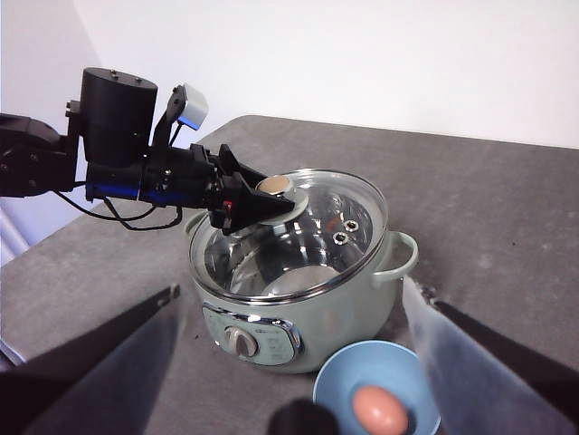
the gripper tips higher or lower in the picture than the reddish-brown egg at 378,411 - Higher
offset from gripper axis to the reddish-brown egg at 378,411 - Right by 78 mm and down by 241 mm
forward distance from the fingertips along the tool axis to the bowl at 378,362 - 230 mm
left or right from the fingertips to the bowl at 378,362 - Right
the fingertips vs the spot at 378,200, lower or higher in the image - Lower
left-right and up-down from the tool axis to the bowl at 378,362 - Right by 87 mm and down by 227 mm
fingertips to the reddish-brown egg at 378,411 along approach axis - 180 mm
